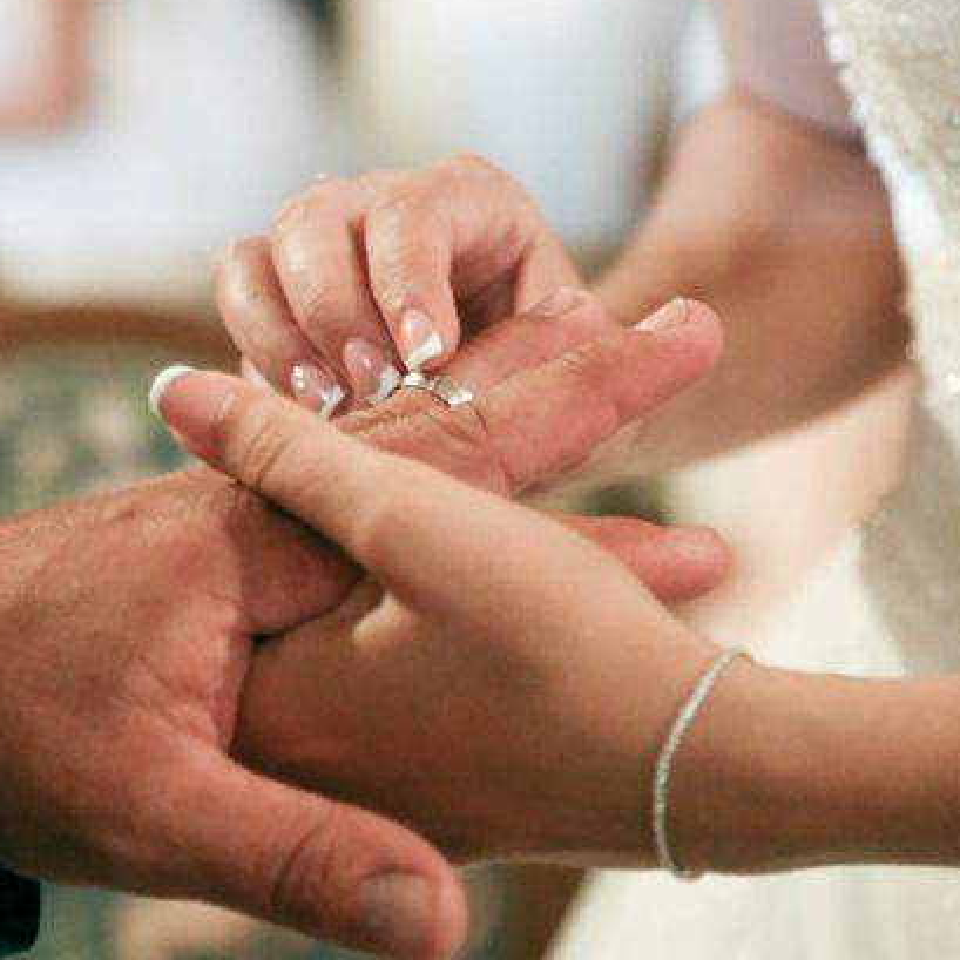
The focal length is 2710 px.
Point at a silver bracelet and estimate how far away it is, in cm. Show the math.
Position in the image: (670, 761)
Edge pixels: (660, 864), (721, 648)
Apparent size = sqrt((721 - 660)^2 + (864 - 648)^2) = 224 px
True size ≈ 5.5 cm
Distance from the camera = focal length * true size / apparent size = 2710 * 5.5 / 224 = 66.5 cm
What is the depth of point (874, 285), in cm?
91.7
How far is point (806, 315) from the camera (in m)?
0.894
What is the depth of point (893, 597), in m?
0.894
